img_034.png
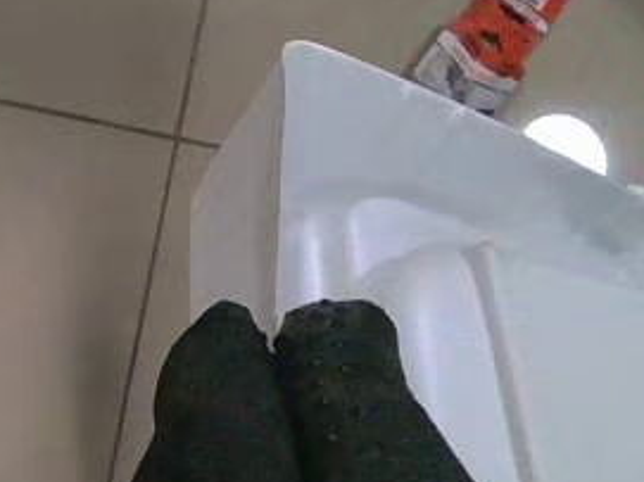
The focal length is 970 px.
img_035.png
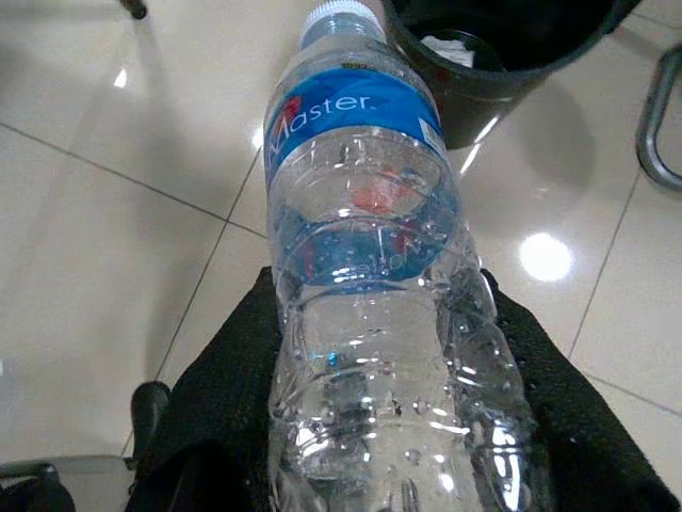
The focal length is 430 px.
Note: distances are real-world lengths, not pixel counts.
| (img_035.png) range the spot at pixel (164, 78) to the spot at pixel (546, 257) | 669 millimeters |
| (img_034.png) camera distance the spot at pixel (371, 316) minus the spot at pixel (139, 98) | -521 millimeters |
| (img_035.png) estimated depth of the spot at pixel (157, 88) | 698 millimeters |
